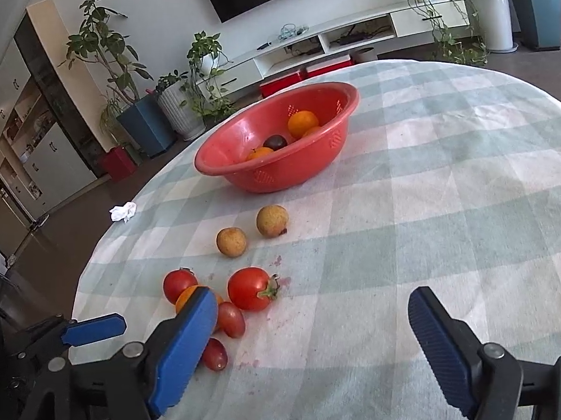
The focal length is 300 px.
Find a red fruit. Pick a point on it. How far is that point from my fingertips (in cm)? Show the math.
Where the fingertips would meet: pixel (313, 293), depth ≈ 12.9 cm
Red fruit: pixel (251, 289), depth ≈ 19.3 cm
Ahead = object depth - fingertip depth = 19.3 - 12.9 = 6.4 cm
Right of the fingertips ≈ -4.1 cm
Down from the fingertips ≈ 1.6 cm
Straight-line distance = sqrt(ahead^2 + right^2 + down^2) = sqrt(6.4^2 + (-4.1)^2 + 1.6^2) = 7.8 cm
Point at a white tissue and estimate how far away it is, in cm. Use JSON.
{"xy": [120, 213], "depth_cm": 41.1}
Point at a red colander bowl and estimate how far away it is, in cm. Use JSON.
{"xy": [222, 154], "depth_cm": 35.2}
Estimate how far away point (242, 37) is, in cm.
204.1
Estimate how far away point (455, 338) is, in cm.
7.7
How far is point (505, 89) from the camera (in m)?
0.302
